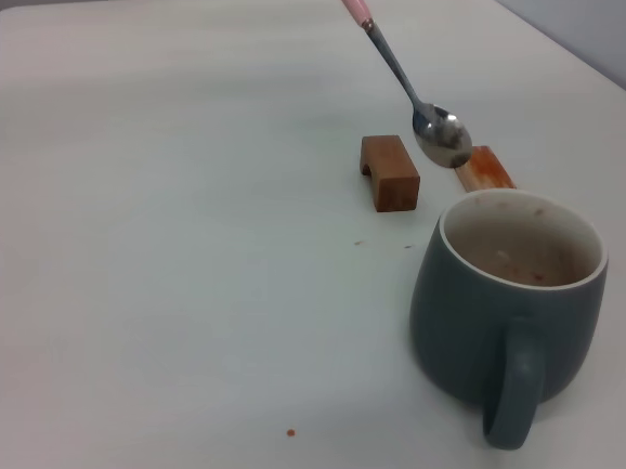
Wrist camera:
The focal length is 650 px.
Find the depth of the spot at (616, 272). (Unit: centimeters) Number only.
43.2
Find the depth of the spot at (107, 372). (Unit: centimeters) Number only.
35.3
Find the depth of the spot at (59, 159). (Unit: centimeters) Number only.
51.7
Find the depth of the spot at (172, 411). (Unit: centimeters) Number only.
33.5
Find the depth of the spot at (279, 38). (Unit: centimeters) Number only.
72.8
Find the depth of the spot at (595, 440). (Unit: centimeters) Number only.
32.9
